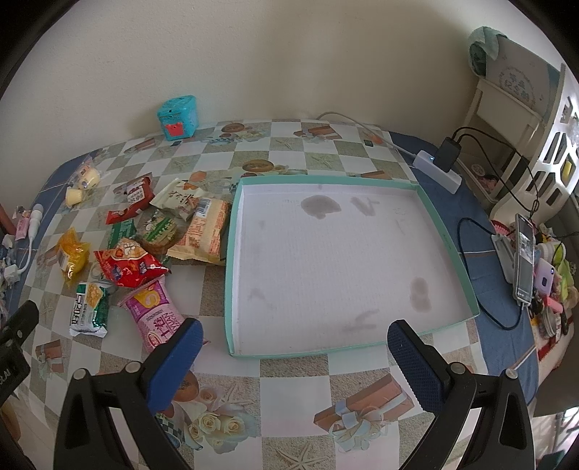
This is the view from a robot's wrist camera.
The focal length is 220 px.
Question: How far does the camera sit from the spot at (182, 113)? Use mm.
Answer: 353 mm

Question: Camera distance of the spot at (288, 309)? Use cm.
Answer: 22.6 cm

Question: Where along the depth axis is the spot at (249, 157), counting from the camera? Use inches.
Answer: 14.5 in

